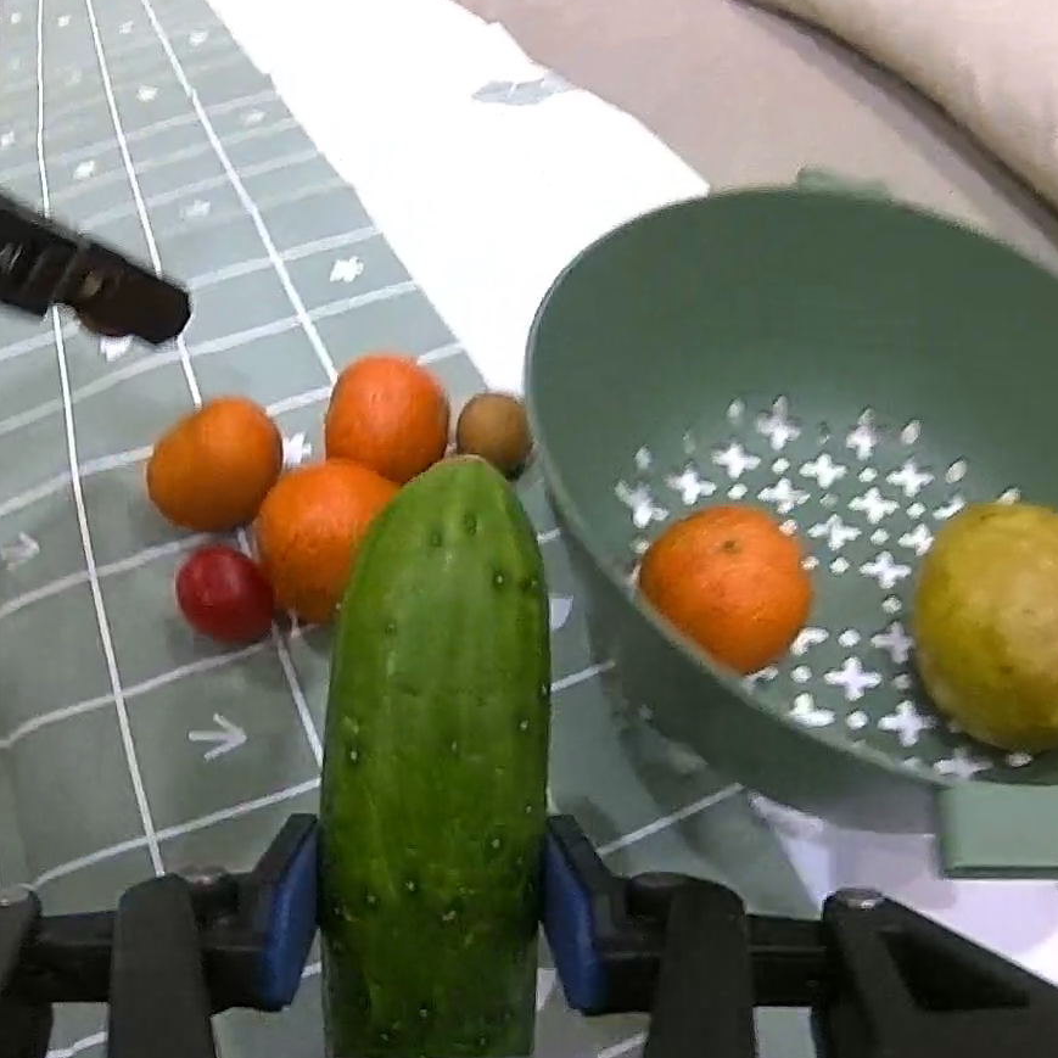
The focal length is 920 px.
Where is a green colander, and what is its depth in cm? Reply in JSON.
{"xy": [716, 313], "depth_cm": 26.4}
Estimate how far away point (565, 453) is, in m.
0.230
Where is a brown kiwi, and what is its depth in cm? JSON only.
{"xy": [493, 429], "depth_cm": 27.8}
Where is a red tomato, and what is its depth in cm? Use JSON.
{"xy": [225, 593], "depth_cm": 25.0}
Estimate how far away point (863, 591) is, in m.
0.258
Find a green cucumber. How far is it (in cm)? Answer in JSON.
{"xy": [436, 751], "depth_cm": 12.5}
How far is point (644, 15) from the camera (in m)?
0.523
